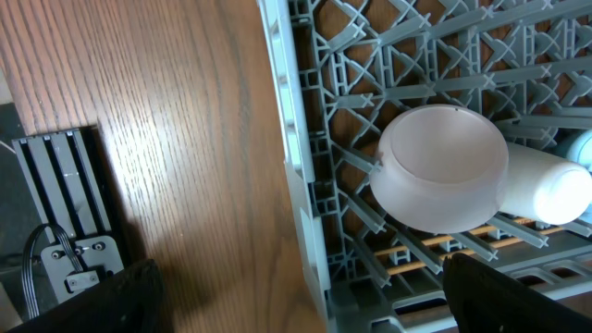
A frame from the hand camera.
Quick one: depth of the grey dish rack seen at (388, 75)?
About 307 millimeters.

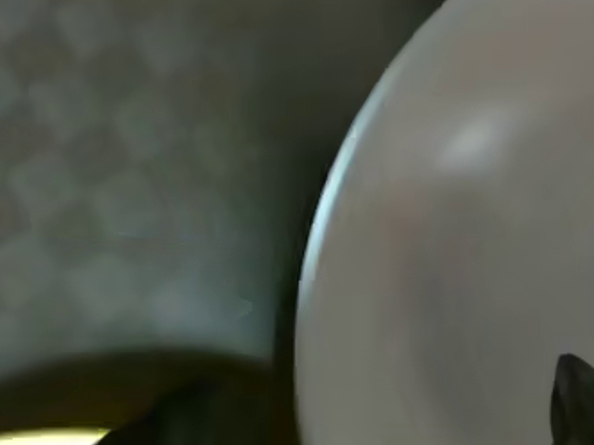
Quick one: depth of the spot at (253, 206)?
About 124 millimeters.

